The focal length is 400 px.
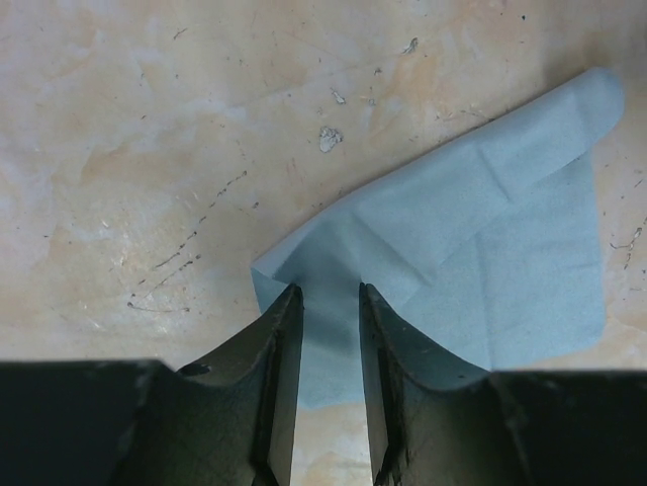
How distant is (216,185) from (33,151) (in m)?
0.064

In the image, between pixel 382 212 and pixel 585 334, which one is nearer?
pixel 382 212

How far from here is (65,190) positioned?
14.0 cm

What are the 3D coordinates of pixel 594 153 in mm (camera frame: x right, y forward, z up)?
(103, 150, 35)

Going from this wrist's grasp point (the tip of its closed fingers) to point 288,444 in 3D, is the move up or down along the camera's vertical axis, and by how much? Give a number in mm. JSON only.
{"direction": "down", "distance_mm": 33}

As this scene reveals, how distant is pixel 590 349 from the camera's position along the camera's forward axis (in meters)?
0.166

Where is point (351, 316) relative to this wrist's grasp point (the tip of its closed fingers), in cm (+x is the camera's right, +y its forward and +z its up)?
(0.8, 0.6, -0.9)

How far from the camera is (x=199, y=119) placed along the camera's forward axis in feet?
0.455

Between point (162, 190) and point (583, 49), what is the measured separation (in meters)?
0.162

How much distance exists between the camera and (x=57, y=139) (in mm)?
137

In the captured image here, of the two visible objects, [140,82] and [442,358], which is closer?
[442,358]

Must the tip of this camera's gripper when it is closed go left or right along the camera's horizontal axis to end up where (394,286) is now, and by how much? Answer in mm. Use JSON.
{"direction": "right", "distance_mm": 24}

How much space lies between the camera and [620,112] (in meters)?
0.139

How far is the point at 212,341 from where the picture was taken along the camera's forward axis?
6.07 inches

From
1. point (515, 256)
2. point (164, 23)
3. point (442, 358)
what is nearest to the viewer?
point (442, 358)

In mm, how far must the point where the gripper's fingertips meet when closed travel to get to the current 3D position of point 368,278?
15

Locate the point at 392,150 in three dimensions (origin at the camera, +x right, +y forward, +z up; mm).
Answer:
(24, 145, 34)

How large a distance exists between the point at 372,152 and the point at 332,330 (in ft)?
0.229

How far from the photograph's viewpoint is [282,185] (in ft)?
0.475

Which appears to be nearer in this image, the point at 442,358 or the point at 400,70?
the point at 442,358

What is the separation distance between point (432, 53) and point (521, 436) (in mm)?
139

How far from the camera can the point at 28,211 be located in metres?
0.140

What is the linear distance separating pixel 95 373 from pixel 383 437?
58mm

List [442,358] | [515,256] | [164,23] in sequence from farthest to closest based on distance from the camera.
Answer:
[515,256] → [164,23] → [442,358]

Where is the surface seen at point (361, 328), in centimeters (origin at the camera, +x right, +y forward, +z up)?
(1.2, 14.1, -3.0)

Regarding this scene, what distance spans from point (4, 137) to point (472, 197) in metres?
0.167

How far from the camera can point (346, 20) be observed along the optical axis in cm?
13.6
